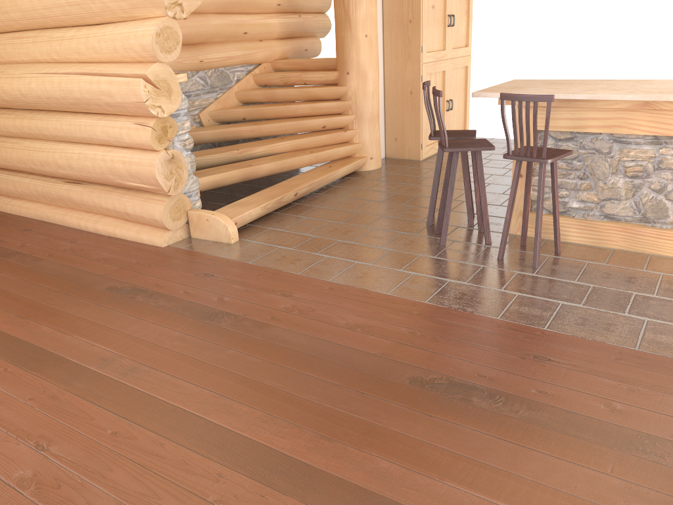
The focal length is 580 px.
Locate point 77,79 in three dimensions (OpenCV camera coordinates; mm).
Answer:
(-2355, -1573, 5294)

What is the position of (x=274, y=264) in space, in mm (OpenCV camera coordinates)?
(-523, 97, 4905)

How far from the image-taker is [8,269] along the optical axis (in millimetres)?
5096

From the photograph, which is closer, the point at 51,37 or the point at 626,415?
the point at 626,415

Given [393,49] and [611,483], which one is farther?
[393,49]

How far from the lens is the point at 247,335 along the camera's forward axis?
3773 millimetres

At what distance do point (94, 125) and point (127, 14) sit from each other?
3.62 feet

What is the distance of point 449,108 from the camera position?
8730mm

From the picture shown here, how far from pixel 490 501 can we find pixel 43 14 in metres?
5.61

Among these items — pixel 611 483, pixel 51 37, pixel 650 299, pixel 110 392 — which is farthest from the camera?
pixel 51 37

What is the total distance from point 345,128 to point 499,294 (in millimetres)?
4265

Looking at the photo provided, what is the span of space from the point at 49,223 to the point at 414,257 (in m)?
4.04

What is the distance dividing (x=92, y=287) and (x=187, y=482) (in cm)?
256

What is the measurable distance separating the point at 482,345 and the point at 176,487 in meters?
1.91

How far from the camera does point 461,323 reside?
12.4ft

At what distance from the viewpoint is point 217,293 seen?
4.40 meters

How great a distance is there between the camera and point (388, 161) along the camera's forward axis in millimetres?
8388

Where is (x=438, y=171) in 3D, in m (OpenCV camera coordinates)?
(0.96, -0.76, 5.46)

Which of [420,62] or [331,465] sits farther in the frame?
[420,62]

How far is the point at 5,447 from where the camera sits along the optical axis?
2.84 meters

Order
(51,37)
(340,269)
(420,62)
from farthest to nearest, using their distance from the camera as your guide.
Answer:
(420,62), (51,37), (340,269)

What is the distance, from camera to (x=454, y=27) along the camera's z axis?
8.64 metres

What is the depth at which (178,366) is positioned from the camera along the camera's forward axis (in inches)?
136
